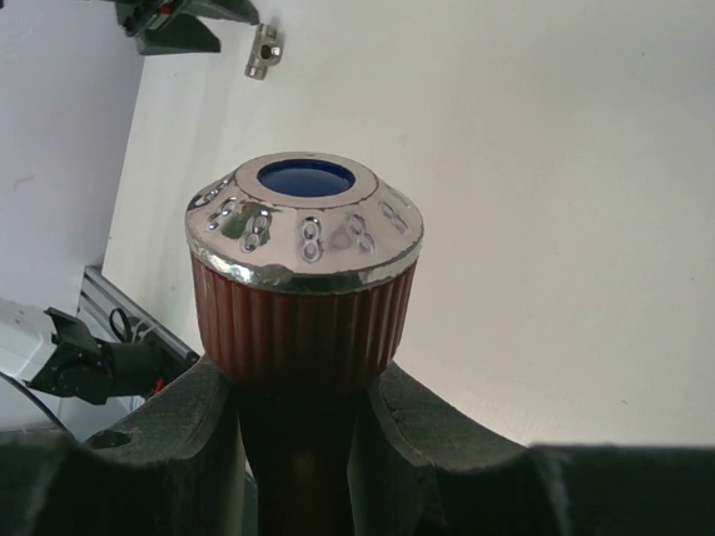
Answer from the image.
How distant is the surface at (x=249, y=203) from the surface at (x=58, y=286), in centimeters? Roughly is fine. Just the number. 86
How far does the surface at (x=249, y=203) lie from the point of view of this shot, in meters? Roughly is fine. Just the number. 0.09
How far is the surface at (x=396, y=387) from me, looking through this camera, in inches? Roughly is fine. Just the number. 4
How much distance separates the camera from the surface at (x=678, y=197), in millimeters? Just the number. 280
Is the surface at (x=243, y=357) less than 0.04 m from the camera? Nope.
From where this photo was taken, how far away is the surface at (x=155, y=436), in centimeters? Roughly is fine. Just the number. 7
